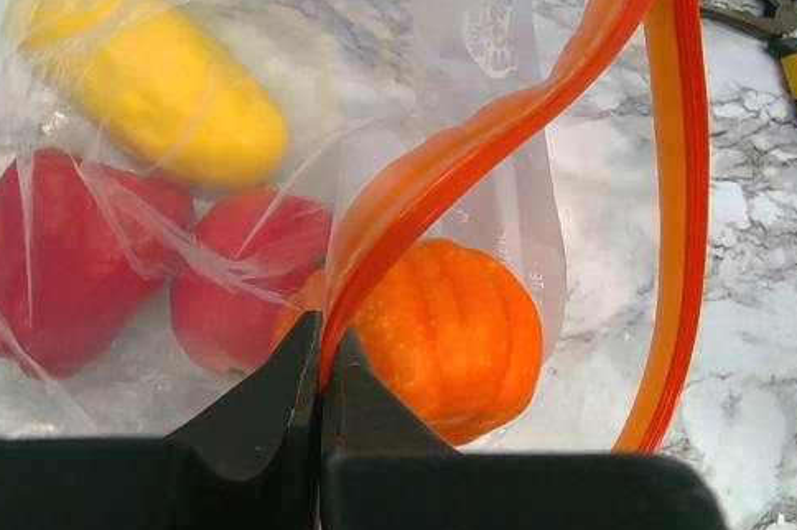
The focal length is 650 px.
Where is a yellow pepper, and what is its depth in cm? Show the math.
Pixel: (129, 58)
Edges: (104, 128), (197, 25)
Size in pixels = √((197 − 104)² + (128 − 25)²) = 139 px
Physical size ≈ 5.9 cm
Depth = focal length × physical size / size in pixels = 650 × 5.9 / 139 = 27.6 cm
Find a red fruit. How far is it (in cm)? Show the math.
Pixel: (74, 249)
Edges: (40, 375), (102, 165)
Size in pixels = √((102 − 40)² + (375 − 165)²) = 219 px
Physical size ≈ 8.7 cm
Depth = focal length × physical size / size in pixels = 650 × 8.7 / 219 = 25.8 cm
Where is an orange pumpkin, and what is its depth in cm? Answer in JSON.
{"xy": [448, 330], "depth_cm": 17.0}
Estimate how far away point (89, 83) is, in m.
0.26
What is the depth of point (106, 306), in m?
0.25
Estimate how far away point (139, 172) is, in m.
0.27
